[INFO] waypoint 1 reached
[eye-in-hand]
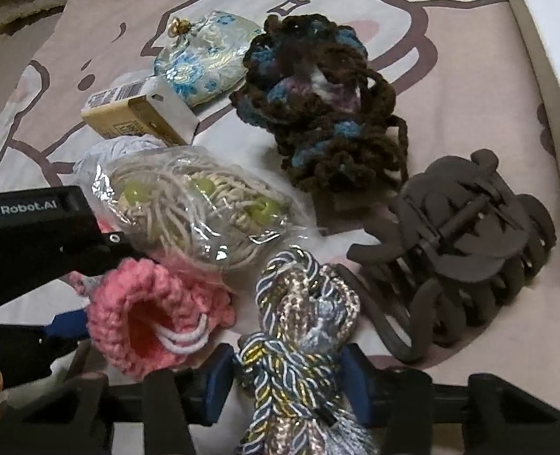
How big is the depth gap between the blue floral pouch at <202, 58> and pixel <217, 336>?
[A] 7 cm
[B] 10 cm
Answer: [A]
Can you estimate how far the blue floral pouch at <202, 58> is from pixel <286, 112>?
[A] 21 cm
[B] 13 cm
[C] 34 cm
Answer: [B]
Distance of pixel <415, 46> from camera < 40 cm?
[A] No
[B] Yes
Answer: [B]
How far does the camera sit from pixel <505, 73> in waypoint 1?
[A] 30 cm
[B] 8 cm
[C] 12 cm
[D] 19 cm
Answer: [D]
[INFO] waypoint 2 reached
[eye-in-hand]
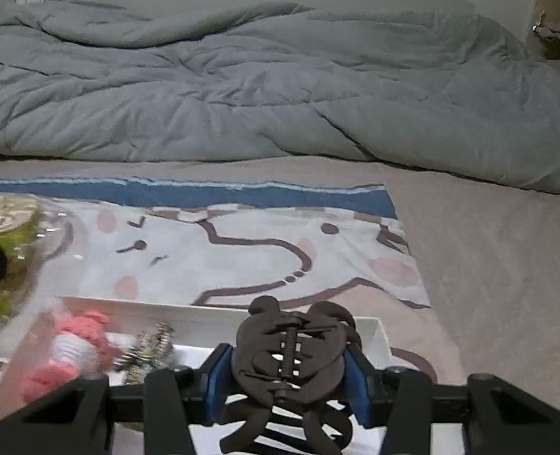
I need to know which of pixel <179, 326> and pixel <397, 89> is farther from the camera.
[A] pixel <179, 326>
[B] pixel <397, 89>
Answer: [B]
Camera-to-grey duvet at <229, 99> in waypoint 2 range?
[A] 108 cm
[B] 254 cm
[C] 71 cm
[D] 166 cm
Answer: [C]
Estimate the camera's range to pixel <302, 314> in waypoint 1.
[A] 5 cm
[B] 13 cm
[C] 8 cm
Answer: [B]
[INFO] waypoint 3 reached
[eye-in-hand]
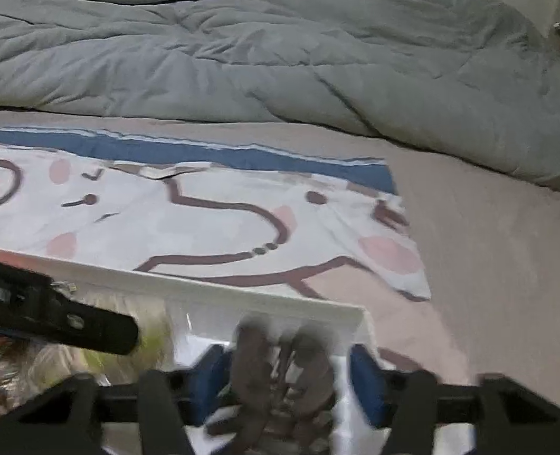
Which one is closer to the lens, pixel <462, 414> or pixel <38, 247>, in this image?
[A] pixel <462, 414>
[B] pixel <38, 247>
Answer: [A]
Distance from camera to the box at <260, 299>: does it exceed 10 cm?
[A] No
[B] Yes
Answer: [B]
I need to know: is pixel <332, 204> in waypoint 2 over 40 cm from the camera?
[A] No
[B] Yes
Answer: [B]
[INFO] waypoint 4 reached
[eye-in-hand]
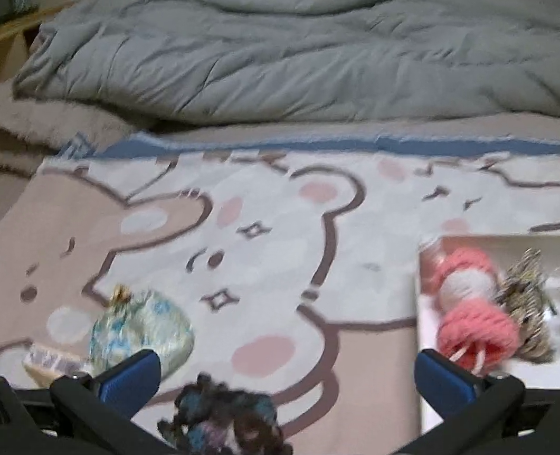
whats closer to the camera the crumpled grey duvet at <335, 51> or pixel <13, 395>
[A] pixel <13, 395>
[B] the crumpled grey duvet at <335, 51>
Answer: [A]
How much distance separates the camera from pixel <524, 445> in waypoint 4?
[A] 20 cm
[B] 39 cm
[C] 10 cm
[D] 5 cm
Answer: [D]
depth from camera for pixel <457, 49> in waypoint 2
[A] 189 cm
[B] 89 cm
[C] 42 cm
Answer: [B]
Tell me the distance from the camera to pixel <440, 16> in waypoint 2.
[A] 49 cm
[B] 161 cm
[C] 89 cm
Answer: [C]
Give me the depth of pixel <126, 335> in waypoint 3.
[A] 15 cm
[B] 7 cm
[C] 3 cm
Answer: [A]
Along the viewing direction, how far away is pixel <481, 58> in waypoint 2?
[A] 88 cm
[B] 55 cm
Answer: [A]
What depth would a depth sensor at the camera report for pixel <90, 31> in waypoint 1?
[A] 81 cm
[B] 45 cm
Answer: [B]
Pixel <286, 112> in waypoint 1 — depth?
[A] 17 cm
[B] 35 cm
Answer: [A]
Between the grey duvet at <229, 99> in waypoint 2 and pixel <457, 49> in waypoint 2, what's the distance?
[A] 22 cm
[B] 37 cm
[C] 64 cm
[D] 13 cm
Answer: [C]
